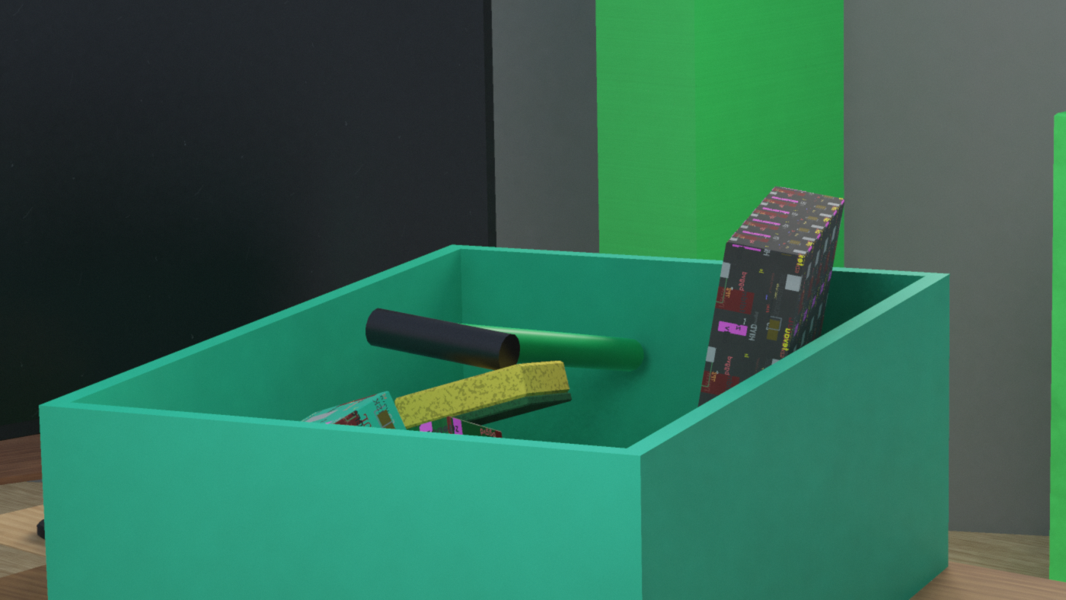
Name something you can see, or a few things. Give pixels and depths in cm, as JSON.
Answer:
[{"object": "sponge", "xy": [489, 395], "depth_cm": 227.4}]

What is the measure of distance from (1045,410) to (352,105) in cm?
335.9

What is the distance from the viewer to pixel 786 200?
2438 millimetres

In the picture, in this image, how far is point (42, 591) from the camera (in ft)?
8.225

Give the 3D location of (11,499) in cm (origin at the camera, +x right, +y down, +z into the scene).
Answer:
(-96.3, 36.9, 630.7)

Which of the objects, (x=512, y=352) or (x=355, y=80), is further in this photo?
(x=355, y=80)

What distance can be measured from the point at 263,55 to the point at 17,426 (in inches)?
13.61

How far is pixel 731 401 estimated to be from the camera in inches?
82.00

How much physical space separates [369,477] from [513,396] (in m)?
0.260

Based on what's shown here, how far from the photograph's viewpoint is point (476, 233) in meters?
2.792

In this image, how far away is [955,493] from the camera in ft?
19.519

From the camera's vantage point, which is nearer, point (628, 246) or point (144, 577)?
point (144, 577)

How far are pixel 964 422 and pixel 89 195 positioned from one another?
3544 millimetres

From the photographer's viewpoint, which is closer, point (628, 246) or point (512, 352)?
point (512, 352)

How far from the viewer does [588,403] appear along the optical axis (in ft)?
8.557

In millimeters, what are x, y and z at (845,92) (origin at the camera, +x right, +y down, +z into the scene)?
(537, -356, 5870)

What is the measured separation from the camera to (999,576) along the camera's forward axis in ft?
8.195

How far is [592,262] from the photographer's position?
2.586m
